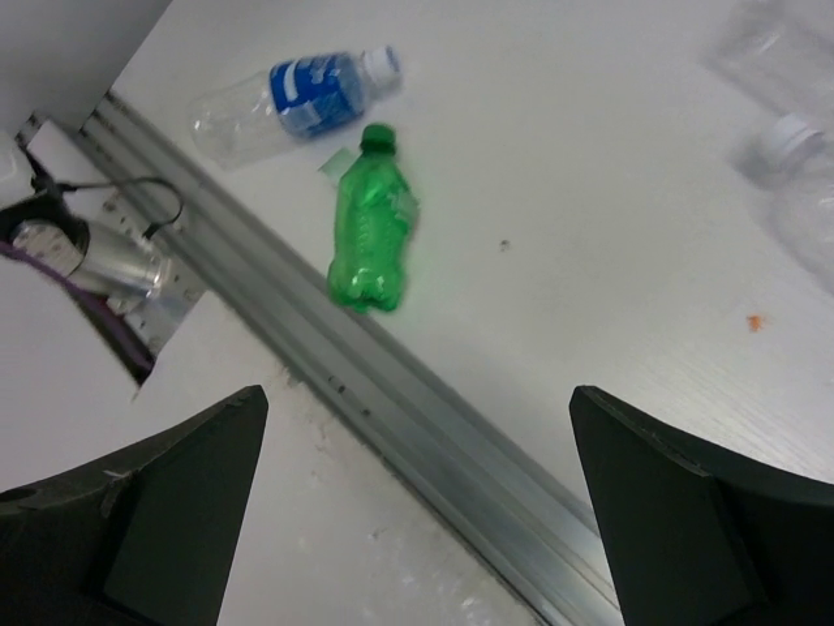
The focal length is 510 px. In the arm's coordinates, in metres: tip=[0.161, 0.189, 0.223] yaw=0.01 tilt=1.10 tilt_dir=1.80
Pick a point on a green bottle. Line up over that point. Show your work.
Green bottle: at (369, 222)
Where the gripper would land: (550, 414)
Gap right in the image ≈ -0.123 m
Gap up in the image ≈ 0.148 m
Image right, in the arm's axes = (cos(yaw), sin(yaw)) = (cos(0.01), sin(0.01)) = (1.000, 0.010)
Image up, in the arm's axes = (-sin(yaw), cos(yaw)) = (-0.010, 1.000)
Move = gap right * image right + gap up * image up = -0.123 * (1.000, 0.010) + 0.148 * (-0.010, 1.000) = (-0.124, 0.147) m
Goal = tip + move = (0.161, 0.189) + (-0.124, 0.147) = (0.037, 0.336) m
Length of the move = sqrt((-0.124)^2 + 0.147^2) = 0.192 m
Lined up already (within 0.02 m)? 0.192 >= 0.02, so no
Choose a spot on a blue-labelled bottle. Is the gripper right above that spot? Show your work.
Blue-labelled bottle: at (293, 94)
Where the gripper would land: (550, 414)
Gap right in the image ≈ -0.194 m
Gap up in the image ≈ 0.276 m
Image right, in the arm's axes = (cos(yaw), sin(yaw)) = (cos(0.01), sin(0.01)) = (1.000, 0.010)
Image up, in the arm's axes = (-sin(yaw), cos(yaw)) = (-0.010, 1.000)
Move = gap right * image right + gap up * image up = -0.194 * (1.000, 0.010) + 0.276 * (-0.010, 1.000) = (-0.197, 0.274) m
Goal = tip + move = (0.161, 0.189) + (-0.197, 0.274) = (-0.036, 0.463) m
Length of the move = sqrt((-0.197)^2 + 0.274^2) = 0.337 m
Lined up (within 0.02 m)? 0.337 >= 0.02, so no
